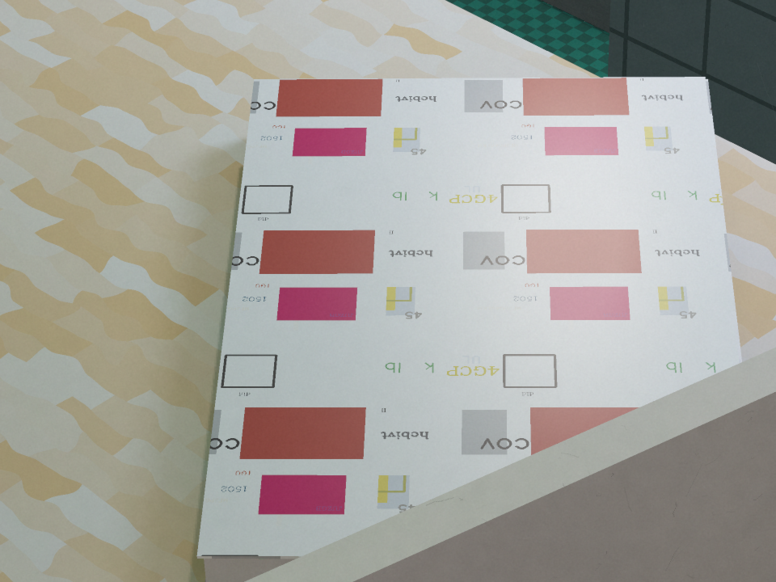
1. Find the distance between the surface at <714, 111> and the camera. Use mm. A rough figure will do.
Around 1359 mm.
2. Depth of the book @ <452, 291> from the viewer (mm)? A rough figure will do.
Around 784 mm.
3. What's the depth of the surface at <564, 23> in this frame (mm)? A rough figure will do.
Around 2145 mm.
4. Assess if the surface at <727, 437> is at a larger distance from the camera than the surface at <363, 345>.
No.
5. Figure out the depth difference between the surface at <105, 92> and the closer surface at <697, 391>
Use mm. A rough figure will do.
Around 309 mm.
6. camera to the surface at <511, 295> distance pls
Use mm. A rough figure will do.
Around 782 mm.
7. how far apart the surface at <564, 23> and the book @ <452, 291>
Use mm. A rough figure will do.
Around 1386 mm.
